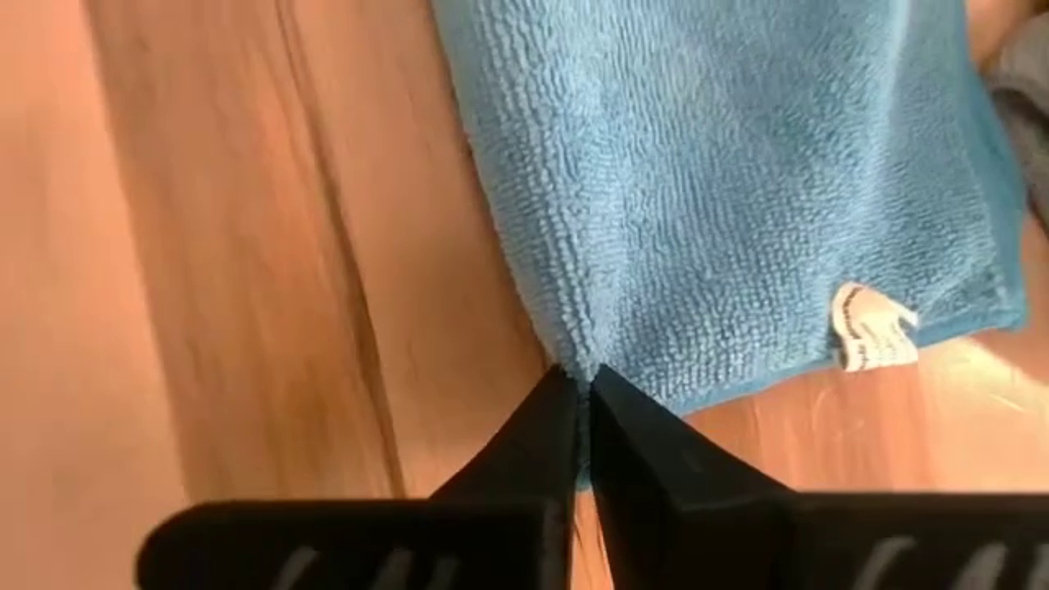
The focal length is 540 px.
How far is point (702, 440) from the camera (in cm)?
7.3
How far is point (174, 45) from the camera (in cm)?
11.3
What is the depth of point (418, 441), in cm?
12.3
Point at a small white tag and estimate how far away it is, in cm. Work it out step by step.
Location: (867, 328)
Edge pixels: (871, 286), (879, 366)
Apparent size = √((879 − 871)² + (366 − 286)²) = 80 px
Real size ≈ 2.0 cm
Depth = focal length × real size / apparent size = 540 × 2.0 / 80 = 13.5 cm
